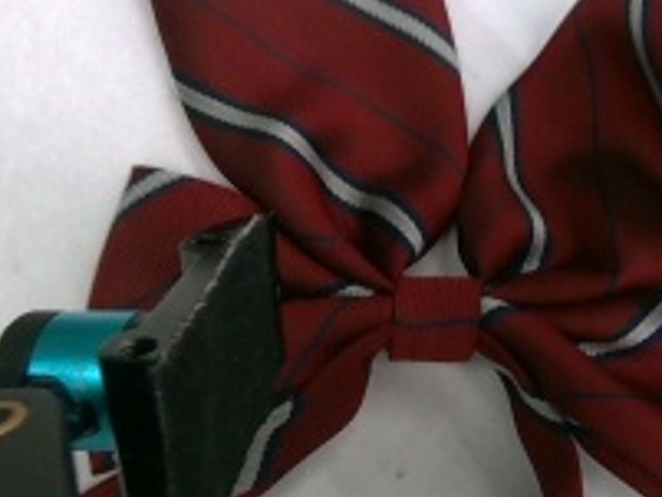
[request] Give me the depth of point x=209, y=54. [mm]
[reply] 152 millimeters.
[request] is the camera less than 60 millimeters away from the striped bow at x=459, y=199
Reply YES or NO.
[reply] NO
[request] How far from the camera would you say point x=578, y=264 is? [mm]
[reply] 132 millimeters or so.
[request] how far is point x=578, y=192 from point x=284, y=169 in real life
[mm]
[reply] approx 58 millimeters
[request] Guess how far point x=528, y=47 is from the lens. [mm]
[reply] Roughly 154 millimeters.
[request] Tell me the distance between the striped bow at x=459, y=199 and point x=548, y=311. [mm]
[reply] Roughly 29 millimeters.
